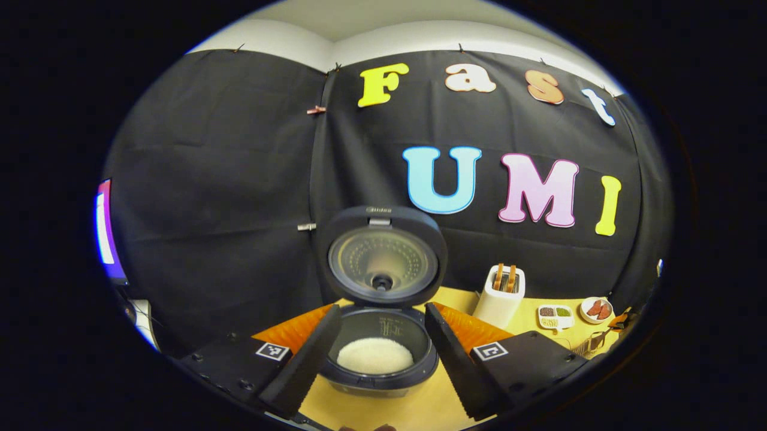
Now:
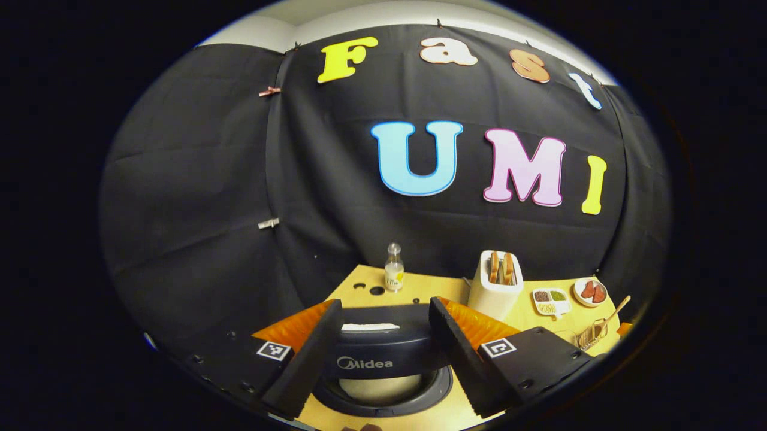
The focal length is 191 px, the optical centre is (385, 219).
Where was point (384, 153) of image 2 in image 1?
[413, 174]
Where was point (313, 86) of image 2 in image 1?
[354, 109]
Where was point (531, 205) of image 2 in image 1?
[544, 226]
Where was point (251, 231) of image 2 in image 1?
[290, 231]
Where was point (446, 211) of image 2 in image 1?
[465, 229]
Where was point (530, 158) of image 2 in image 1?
[543, 180]
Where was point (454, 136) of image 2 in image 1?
[474, 161]
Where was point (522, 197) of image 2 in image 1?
[536, 218]
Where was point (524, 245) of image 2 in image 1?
[536, 265]
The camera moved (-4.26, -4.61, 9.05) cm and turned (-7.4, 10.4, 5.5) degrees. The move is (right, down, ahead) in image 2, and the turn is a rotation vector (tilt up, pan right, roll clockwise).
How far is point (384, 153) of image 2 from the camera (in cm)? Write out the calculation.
Same point in image 1: (413, 174)
Lens distortion: too large to triangulate
Depth ≈ 66.2 cm
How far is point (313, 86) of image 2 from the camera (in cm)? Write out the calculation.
Same point in image 1: (354, 109)
Lens distortion: too large to triangulate
Depth ≈ 63.7 cm
